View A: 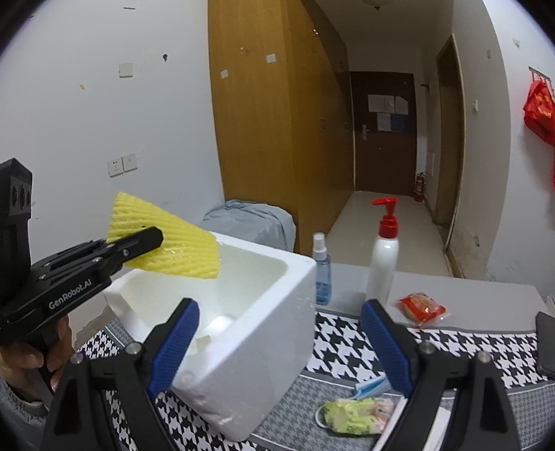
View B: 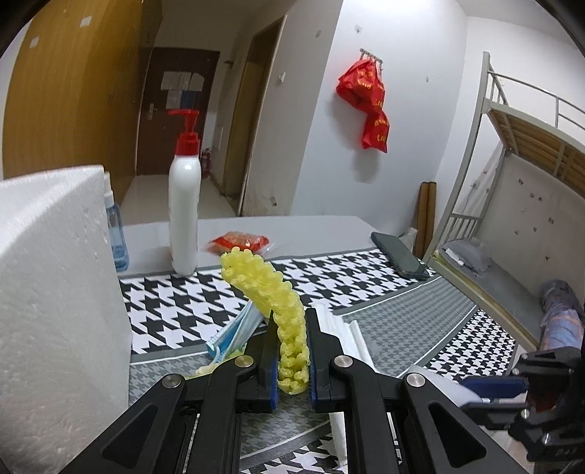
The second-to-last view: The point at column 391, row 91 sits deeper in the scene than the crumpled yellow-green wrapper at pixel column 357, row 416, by 262.1 centimeters.
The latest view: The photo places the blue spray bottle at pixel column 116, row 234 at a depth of 23.9 centimeters.
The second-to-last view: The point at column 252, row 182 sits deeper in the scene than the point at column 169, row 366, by 147.1 centimeters.
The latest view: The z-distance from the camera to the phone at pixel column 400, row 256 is 43.9 centimeters.
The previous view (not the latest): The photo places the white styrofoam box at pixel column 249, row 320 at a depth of 15.7 centimeters.
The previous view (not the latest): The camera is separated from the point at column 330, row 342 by 30.0 centimeters.
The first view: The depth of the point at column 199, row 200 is 147.3 centimeters.
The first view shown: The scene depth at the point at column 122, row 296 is 19.7 centimeters.
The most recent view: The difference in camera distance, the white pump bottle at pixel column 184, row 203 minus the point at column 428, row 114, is -135.6 centimeters.
